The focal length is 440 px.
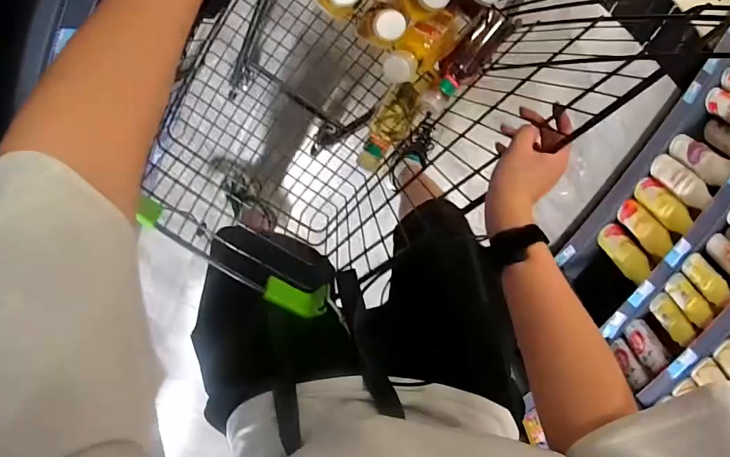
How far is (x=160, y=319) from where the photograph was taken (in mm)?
1770

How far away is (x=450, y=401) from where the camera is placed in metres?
0.522

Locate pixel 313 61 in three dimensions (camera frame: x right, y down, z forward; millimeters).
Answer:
(-92, -282, 713)

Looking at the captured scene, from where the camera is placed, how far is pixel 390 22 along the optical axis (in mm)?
506

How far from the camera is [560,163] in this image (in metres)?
0.440

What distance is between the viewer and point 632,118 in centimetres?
128.4

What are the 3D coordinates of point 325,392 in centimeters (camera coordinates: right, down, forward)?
(-5.3, 20.5, 52.8)

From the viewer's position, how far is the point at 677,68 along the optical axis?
117.8cm

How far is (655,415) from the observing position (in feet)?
0.846

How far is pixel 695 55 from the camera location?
1126 mm

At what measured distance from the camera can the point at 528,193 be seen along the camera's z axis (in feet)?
1.418

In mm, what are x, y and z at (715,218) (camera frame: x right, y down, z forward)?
(937, -18, 915)
